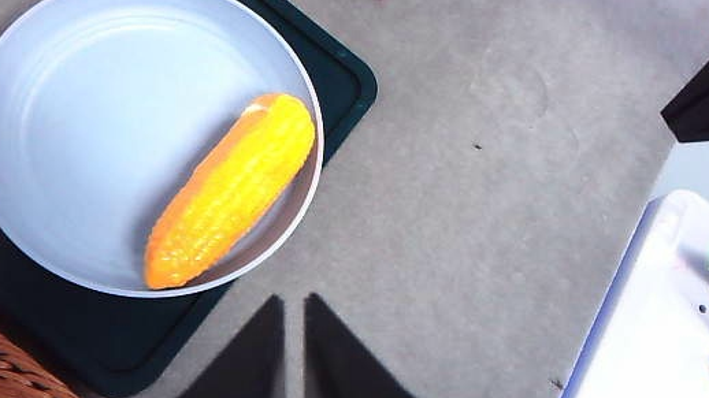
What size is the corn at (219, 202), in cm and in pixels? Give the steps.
Physical size ≈ 13.6 cm
Opposite edges: (149, 286), (303, 104)
Size in the image = √((303 − 149)² + (286 − 104)²) = 238 px
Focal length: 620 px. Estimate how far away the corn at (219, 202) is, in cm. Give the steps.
Distance from the camera = focal length × physical size ÷ size in the image = 620 × 13.6 ÷ 238 = 35.4 cm
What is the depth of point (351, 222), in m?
0.41
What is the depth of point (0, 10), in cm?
40.4
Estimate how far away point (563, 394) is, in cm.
39.9
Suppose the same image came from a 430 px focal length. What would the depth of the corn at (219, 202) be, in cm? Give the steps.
Distance from the camera = focal length × physical size ÷ size in the image = 430 × 13.6 ÷ 238 = 24.6 cm
